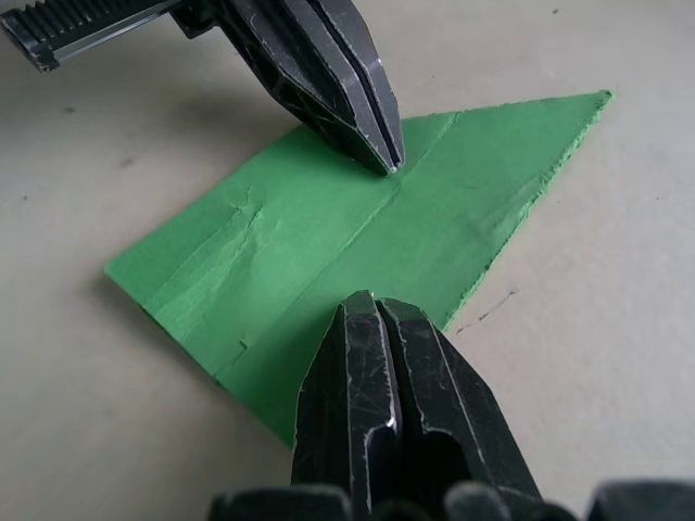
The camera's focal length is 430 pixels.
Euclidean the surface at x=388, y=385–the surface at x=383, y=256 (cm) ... 5.6
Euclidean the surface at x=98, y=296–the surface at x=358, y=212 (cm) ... 7.6
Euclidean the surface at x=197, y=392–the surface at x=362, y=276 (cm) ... 5.0
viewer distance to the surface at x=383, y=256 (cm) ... 11.8
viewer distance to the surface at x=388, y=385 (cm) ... 6.5
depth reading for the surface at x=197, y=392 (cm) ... 10.0
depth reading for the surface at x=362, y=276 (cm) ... 11.4
